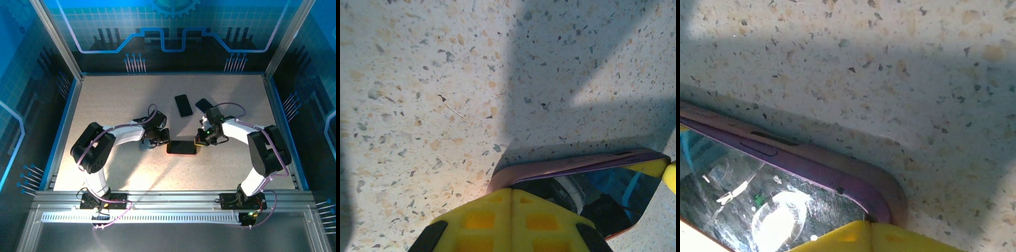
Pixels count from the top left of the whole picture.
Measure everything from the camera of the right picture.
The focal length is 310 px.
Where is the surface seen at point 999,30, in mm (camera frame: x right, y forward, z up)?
(35, 69, 22)

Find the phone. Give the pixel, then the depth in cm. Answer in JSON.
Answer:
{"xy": [748, 185], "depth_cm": 13.5}

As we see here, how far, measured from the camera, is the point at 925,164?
9.3 centimetres

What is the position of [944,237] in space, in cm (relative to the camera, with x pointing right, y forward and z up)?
(3.1, 9.9, -3.6)

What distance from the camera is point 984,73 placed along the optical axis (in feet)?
0.243

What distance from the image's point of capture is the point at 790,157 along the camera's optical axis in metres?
0.108

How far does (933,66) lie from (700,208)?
0.142m

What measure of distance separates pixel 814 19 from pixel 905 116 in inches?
1.59

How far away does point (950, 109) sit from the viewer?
82 mm

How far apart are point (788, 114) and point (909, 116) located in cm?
4.8

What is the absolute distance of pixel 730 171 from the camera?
138 mm

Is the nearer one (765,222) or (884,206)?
(884,206)

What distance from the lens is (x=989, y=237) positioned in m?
0.090

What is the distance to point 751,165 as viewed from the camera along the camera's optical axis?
0.130 m

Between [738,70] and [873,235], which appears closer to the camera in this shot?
[873,235]

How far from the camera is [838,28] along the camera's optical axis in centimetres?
9.3

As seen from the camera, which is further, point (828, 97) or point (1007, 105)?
point (828, 97)
